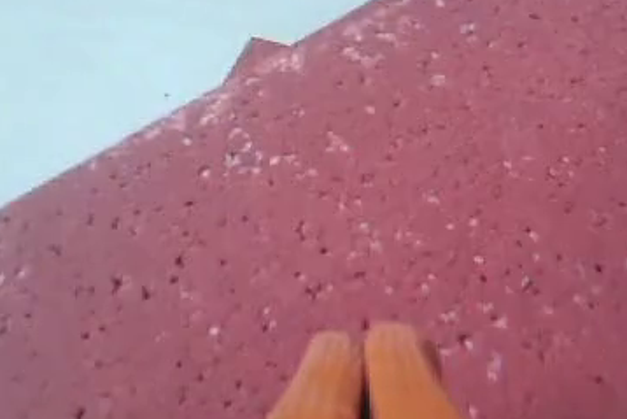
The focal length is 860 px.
[request] Could you estimate how far the speckled brick @ [613, 153] is from the fingertips of the gripper? (Unit: millimeters) A rough figure will do.
[reply] Approx. 85 millimeters.
